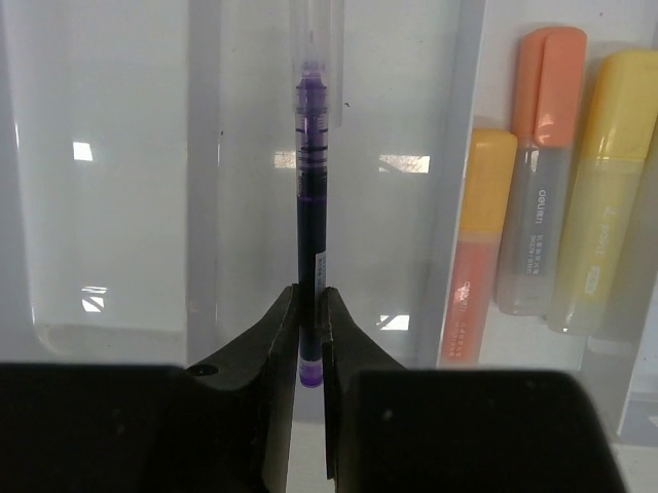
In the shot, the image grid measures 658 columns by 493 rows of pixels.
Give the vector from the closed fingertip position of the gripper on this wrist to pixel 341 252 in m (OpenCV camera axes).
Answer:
(0.012, -0.017, 0.037)

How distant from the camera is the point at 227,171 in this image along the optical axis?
18.1cm

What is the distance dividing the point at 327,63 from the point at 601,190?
125 mm

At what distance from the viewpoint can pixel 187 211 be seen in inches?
7.32

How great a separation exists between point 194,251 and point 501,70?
0.157 meters

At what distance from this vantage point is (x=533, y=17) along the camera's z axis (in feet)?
0.533

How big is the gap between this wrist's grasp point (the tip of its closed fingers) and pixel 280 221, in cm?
5.0

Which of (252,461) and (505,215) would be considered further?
(505,215)

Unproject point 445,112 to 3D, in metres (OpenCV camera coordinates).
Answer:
(0.050, -0.060, 0.171)

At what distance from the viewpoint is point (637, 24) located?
162 mm

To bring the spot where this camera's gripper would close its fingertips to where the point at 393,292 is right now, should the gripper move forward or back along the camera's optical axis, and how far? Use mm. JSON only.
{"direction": "forward", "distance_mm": 40}

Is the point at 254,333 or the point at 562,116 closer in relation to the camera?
the point at 254,333

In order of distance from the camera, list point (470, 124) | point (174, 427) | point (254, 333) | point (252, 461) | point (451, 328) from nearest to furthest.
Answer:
point (174, 427), point (252, 461), point (254, 333), point (470, 124), point (451, 328)

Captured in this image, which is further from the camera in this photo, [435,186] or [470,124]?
[435,186]

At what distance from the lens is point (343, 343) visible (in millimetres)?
92

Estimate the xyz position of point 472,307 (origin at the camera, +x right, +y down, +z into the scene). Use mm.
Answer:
(62, 24, 174)

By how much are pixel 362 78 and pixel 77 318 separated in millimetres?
178

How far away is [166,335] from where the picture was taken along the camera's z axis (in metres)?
0.200

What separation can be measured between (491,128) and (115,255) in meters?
0.177

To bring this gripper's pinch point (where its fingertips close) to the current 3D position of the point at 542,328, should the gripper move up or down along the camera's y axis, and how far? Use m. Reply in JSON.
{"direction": "down", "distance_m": 0.020}

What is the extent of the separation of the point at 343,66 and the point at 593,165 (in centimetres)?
11.0

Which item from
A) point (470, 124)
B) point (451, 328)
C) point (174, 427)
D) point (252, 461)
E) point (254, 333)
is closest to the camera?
point (174, 427)

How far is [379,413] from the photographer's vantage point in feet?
0.110

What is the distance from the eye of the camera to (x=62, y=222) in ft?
0.619

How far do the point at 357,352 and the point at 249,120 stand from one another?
0.126m

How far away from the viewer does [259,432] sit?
6.8 cm

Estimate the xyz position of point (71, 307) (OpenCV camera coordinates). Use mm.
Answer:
(-128, 27, 198)
